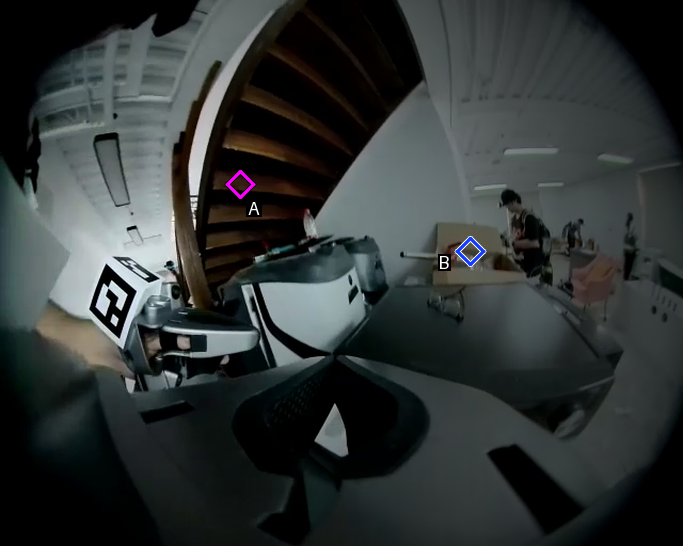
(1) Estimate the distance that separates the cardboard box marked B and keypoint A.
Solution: The distance is about 74 inches.
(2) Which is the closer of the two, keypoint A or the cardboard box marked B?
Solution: Going with keypoint A.
